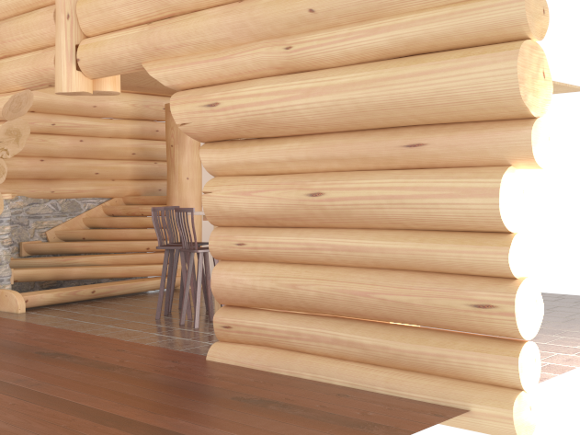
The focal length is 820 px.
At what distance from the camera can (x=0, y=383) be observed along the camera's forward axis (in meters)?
6.44

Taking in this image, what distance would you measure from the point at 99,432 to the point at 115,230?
7.81 meters

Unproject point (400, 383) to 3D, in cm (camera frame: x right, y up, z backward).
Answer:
(79, -119, -594)

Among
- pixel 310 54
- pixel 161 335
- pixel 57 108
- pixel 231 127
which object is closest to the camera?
pixel 310 54

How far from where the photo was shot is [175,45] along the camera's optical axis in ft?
25.0

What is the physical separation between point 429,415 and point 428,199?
4.78ft

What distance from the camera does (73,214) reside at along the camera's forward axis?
42.3ft

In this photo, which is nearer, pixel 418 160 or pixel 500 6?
pixel 500 6

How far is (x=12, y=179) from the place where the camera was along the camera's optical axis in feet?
39.7

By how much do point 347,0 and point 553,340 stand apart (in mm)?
3999

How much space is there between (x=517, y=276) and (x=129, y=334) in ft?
15.0

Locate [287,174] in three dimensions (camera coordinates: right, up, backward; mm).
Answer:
(-24, 368, -6916)

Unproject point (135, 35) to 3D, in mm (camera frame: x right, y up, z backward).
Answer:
(-1535, 1808, -7991)

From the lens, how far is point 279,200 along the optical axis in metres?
6.70

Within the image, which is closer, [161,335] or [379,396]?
[379,396]

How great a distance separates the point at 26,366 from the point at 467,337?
3778 millimetres

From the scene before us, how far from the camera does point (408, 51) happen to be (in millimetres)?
5994

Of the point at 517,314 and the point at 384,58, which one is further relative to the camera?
the point at 384,58

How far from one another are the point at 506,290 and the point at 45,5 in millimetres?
6560

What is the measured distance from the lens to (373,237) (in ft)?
20.2

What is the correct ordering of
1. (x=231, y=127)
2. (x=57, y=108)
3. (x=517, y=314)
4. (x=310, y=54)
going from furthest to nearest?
(x=57, y=108) > (x=231, y=127) > (x=310, y=54) > (x=517, y=314)

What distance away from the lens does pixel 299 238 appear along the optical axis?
663 centimetres

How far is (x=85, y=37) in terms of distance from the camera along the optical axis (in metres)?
8.78
